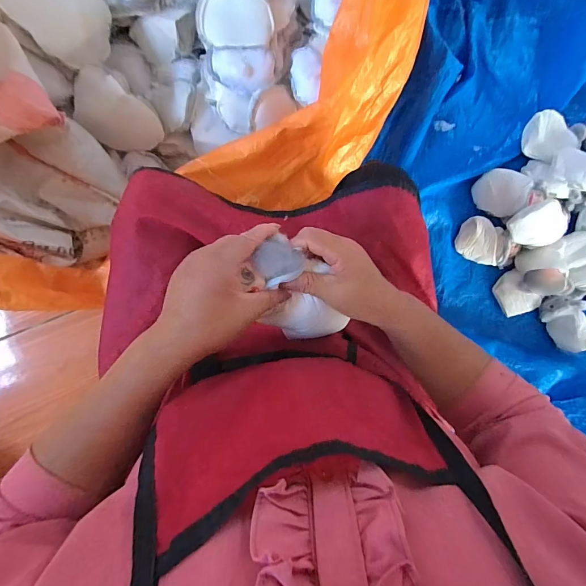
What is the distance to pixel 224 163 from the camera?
1.999ft

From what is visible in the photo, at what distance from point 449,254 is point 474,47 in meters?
0.56

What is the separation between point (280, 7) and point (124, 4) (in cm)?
29.0

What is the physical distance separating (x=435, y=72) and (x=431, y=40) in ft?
0.31

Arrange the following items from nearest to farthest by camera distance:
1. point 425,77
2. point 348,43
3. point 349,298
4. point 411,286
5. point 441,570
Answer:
point 441,570
point 349,298
point 411,286
point 348,43
point 425,77

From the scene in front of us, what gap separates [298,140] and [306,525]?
0.58m

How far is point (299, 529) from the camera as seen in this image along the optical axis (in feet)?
0.62

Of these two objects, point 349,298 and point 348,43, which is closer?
point 349,298

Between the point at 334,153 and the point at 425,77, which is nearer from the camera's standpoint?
the point at 334,153

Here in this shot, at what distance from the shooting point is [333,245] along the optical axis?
0.33 metres

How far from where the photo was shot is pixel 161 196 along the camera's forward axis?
1.522 feet

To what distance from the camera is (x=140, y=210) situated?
46.2 cm

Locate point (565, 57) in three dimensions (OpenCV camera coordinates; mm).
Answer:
(749, -648, 863)

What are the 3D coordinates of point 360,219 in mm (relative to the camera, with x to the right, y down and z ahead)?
(95, -104, 468)

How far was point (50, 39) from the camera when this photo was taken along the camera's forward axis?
61.1cm

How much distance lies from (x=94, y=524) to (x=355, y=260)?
0.908ft

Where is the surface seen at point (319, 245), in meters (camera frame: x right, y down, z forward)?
(0.028, -0.048, 0.336)

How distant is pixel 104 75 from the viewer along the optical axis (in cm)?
65.0

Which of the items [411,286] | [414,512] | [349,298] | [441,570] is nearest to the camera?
[441,570]

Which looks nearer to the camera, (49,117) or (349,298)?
(349,298)

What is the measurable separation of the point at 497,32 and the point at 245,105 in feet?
2.53

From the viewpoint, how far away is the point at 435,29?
0.84 metres

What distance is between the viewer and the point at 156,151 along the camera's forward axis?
2.560ft
